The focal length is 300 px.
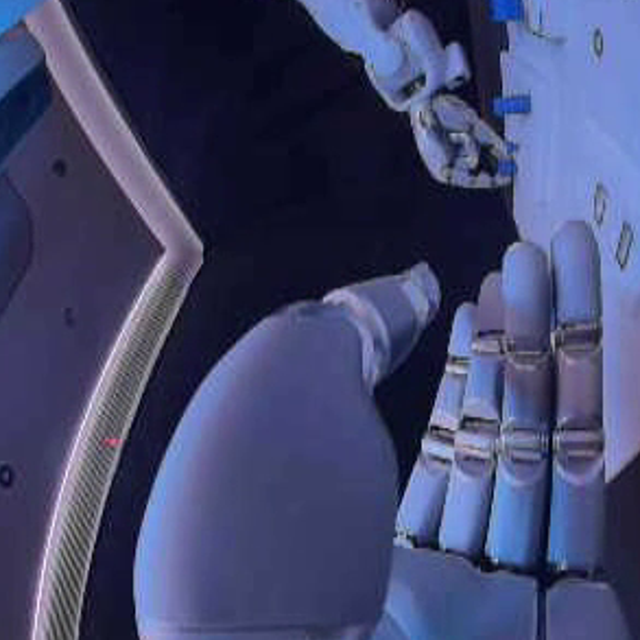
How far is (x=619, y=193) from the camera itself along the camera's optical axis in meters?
0.111

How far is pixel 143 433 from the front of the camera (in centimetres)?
119.2

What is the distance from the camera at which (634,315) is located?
0.110 meters

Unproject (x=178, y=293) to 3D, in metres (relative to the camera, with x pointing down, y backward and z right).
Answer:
(-0.132, -1.599, -0.791)

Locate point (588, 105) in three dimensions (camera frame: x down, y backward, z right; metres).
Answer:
(-0.122, -0.125, 0.163)

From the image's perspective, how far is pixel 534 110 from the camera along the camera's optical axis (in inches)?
8.85

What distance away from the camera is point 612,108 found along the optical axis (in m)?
0.100

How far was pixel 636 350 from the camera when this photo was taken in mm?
110

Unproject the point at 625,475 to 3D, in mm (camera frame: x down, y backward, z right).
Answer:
(80, -120, 208)

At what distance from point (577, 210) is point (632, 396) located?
12.5 cm

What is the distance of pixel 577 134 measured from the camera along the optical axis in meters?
0.150

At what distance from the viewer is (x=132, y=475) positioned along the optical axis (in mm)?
1114

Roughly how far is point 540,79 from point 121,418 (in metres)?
1.610

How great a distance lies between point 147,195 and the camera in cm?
175.5

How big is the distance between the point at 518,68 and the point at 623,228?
22.1 centimetres
